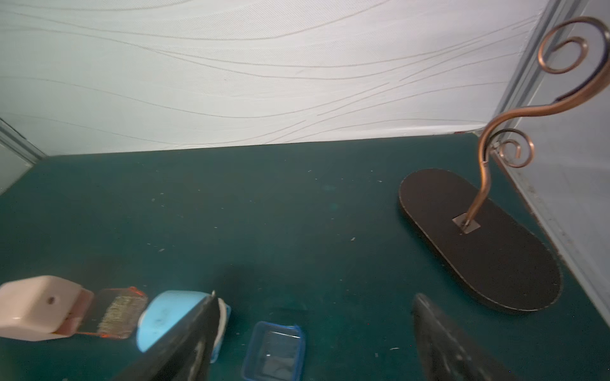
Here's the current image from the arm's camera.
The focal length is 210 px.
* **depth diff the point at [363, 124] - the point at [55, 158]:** -13 centimetres
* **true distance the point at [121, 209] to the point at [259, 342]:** 40 centimetres
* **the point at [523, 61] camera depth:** 39 centimetres
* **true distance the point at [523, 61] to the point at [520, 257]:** 34 centimetres
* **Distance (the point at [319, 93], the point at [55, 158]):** 78 centimetres
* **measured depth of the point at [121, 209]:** 45 centimetres
